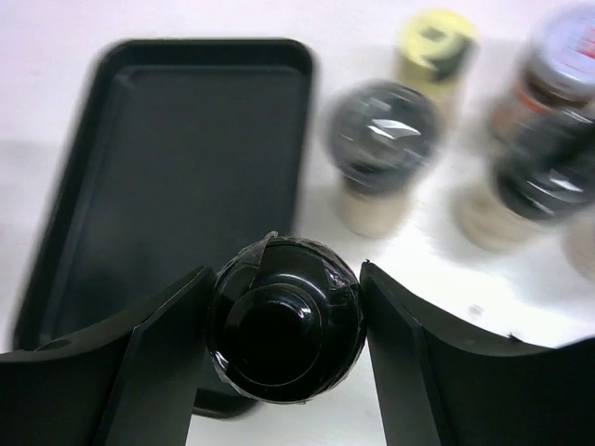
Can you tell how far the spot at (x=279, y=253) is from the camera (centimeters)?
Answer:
It's about 12.9 centimeters away.
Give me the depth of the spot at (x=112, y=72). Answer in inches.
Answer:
15.4 inches or so.
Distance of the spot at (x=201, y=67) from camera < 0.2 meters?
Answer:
nope
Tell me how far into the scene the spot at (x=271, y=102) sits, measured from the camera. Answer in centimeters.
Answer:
It's 36.3 centimeters away.
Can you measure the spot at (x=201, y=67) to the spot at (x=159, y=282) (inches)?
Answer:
Close to 9.0 inches.
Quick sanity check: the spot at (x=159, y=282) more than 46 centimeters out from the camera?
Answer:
nope
